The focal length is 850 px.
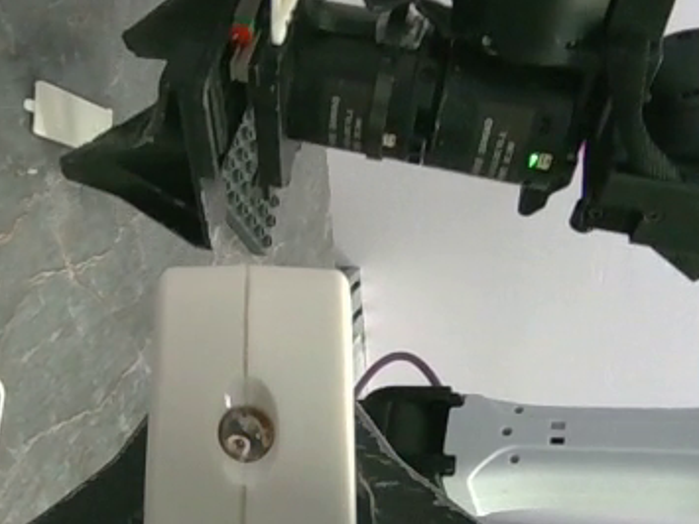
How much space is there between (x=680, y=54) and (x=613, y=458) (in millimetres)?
248

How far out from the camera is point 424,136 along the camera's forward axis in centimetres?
33.0

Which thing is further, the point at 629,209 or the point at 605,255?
the point at 605,255

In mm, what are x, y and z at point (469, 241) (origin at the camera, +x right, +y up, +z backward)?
(113, 19, -834)

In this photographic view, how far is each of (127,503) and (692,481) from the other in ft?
1.471

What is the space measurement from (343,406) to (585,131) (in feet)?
0.869

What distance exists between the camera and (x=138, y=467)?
10.0 centimetres

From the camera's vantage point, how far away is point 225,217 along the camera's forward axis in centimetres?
34.5

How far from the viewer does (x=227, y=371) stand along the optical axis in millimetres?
81

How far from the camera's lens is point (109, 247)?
42.2cm

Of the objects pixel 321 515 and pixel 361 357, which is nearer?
pixel 321 515

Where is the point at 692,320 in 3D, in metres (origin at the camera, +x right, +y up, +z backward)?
(0.307, -0.054, -0.798)

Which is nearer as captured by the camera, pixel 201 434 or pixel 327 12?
pixel 201 434

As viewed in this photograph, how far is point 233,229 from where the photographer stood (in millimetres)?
358

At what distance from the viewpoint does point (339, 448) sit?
3.11 inches

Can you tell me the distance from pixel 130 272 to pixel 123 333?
1.29 inches

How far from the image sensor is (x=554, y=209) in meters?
0.803
